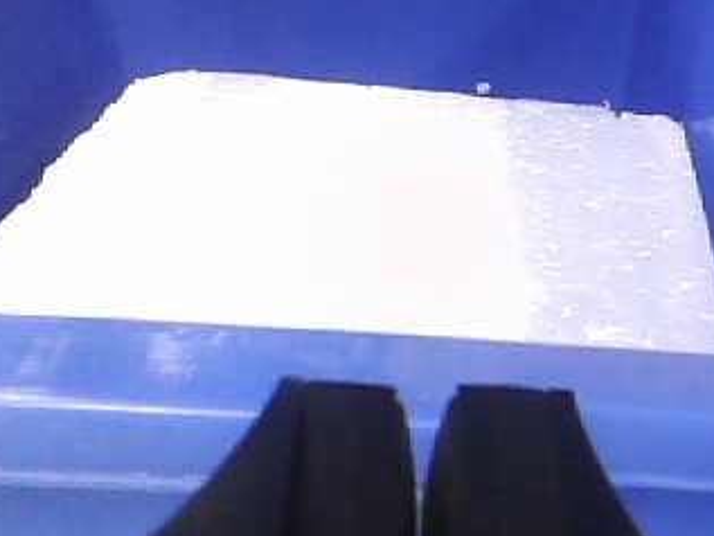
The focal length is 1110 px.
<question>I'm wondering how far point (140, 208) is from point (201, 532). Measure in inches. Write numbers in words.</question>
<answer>Fifteen inches</answer>
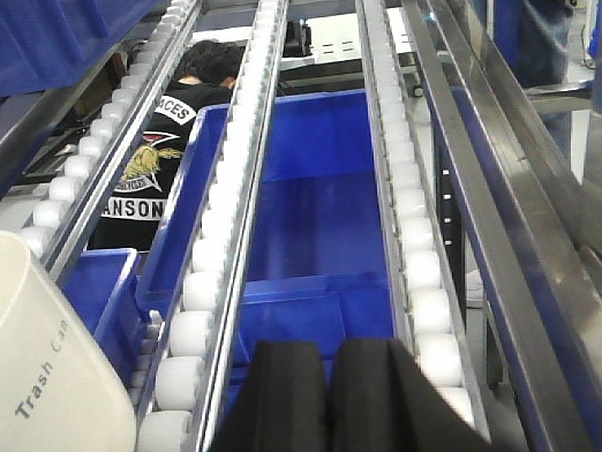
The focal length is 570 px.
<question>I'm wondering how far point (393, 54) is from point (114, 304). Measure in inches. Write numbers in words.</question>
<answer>Twenty-two inches</answer>
